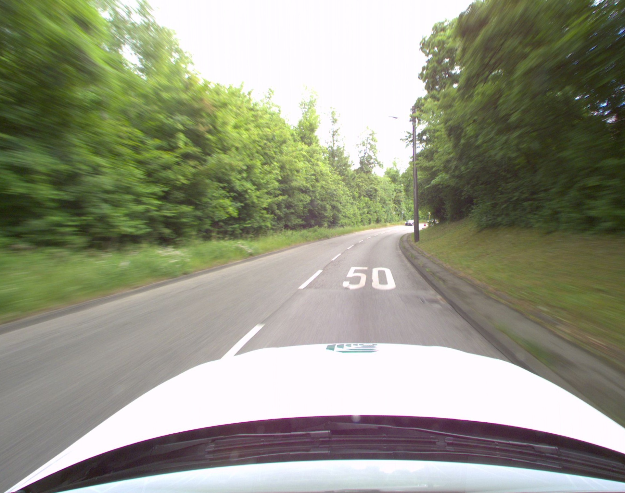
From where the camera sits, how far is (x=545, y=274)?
5.91 meters

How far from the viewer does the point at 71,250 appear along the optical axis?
26.9ft

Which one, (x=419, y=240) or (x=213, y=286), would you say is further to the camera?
(x=419, y=240)

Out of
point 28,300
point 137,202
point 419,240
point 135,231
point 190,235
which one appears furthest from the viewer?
point 419,240

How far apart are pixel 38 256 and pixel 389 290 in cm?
717

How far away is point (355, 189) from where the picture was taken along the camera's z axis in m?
53.9

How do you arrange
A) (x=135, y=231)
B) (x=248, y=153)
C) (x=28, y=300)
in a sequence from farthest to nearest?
(x=248, y=153) > (x=135, y=231) > (x=28, y=300)

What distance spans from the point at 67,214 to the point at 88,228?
62cm

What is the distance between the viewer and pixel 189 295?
7.25 metres

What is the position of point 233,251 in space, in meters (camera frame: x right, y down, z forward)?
(-3.15, 0.18, 13.43)

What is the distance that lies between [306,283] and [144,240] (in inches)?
228

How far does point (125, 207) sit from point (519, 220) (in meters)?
13.2

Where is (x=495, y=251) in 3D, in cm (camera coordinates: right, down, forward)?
(601, 16, 969)

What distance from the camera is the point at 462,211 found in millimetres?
23533

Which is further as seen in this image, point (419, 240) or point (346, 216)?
point (346, 216)

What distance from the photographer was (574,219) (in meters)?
7.07

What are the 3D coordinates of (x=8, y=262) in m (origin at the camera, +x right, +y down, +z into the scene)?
(-5.70, 0.27, 6.73)

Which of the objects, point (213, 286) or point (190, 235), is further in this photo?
point (190, 235)

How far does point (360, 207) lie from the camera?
51.9 metres

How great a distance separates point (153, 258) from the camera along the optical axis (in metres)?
8.86

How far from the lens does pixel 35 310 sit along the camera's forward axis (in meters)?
5.46

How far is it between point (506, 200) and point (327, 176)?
77.0 feet

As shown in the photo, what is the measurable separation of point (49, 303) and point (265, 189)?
41.7ft
